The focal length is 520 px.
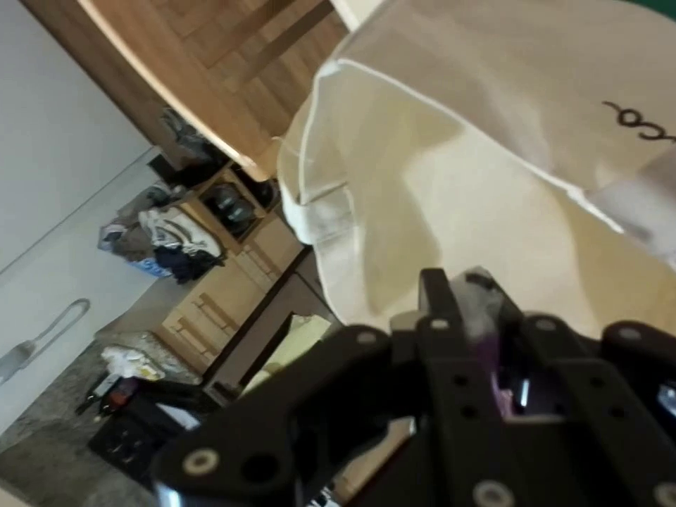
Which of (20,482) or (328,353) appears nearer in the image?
(328,353)

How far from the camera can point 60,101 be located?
8.373 ft

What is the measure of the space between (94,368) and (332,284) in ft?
7.76

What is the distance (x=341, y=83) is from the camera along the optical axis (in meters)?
0.23

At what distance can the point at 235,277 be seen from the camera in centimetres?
221.7

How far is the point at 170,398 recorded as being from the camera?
2241 millimetres

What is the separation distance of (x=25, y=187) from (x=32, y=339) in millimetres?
677

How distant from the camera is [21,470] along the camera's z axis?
6.855 feet

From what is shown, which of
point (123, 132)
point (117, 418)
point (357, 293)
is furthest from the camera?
point (123, 132)

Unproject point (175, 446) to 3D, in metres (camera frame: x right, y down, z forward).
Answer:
(-0.027, 0.033, 0.089)

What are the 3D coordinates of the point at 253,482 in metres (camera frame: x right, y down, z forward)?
(-0.014, 0.038, 0.087)

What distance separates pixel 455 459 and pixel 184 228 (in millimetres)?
2073

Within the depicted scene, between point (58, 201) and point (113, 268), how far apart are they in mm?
392

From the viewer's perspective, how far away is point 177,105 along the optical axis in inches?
28.53

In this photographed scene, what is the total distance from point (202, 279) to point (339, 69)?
199.1 centimetres

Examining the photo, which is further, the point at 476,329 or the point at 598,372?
the point at 476,329

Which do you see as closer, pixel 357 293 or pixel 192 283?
pixel 357 293

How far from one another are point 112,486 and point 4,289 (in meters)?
0.95

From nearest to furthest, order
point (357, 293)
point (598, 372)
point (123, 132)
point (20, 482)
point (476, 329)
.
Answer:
point (598, 372) < point (476, 329) < point (357, 293) < point (20, 482) < point (123, 132)

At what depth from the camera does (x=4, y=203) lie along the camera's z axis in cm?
233.6

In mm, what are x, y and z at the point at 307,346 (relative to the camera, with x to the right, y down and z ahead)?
(-128, 394, 2202)

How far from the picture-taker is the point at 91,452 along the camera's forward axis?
7.286 ft

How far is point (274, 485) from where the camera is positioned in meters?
0.09
